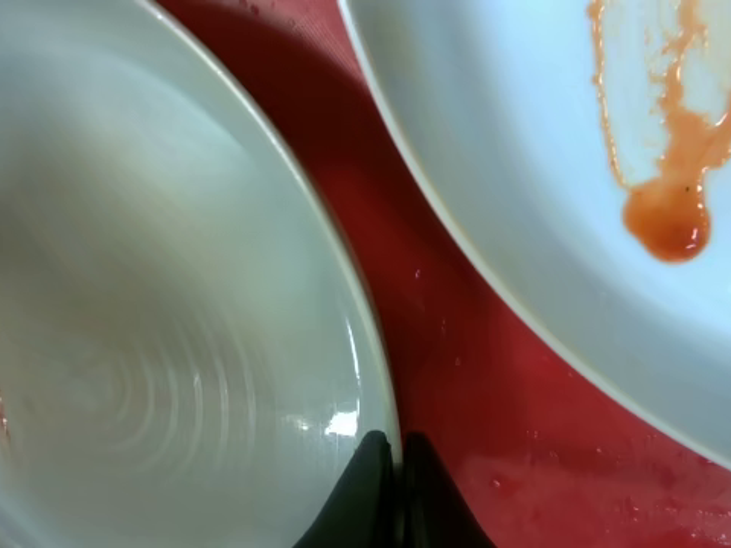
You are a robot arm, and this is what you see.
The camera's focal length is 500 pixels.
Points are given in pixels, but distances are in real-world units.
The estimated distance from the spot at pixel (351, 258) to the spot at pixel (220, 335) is 41 millimetres.
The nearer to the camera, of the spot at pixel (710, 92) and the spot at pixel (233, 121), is the spot at pixel (710, 92).
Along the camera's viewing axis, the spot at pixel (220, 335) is 121 millimetres out.
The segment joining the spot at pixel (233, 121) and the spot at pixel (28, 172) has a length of 63 millimetres.
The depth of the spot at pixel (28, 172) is 129 millimetres.
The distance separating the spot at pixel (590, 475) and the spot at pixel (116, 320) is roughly 118 millimetres.
